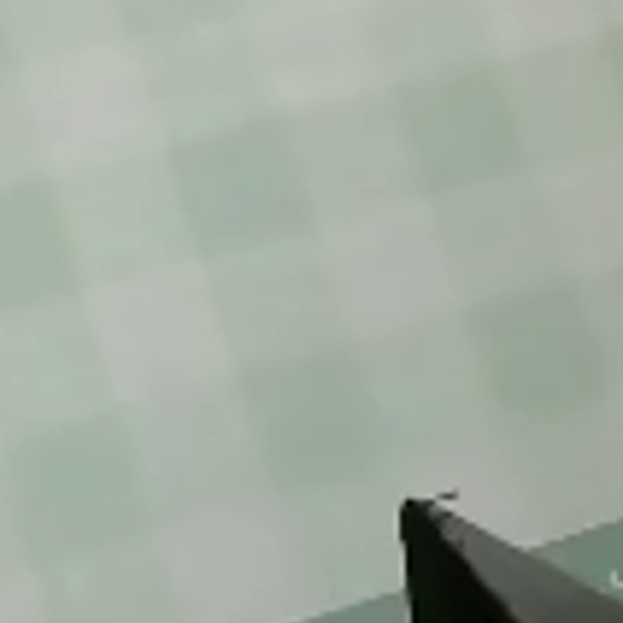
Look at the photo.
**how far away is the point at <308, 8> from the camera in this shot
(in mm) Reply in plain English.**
The camera sees the point at <308, 8> at a depth of 475 mm.

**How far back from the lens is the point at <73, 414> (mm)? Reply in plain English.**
Looking through the camera, the point at <73, 414> is about 431 mm away.

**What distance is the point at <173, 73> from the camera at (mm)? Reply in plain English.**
From where the picture was taken, the point at <173, 73> is about 460 mm away.

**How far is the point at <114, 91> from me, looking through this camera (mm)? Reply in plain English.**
Along the camera's viewing axis, the point at <114, 91> is 454 mm out.

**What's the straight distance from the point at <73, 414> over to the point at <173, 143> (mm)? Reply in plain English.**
Measured point to point, the point at <73, 414> and the point at <173, 143> are 94 mm apart.

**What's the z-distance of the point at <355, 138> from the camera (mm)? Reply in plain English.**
The distance between the camera and the point at <355, 138> comes out to 469 mm.

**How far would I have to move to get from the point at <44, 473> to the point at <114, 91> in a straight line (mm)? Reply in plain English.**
Between the point at <44, 473> and the point at <114, 91>, the distance is 126 mm.

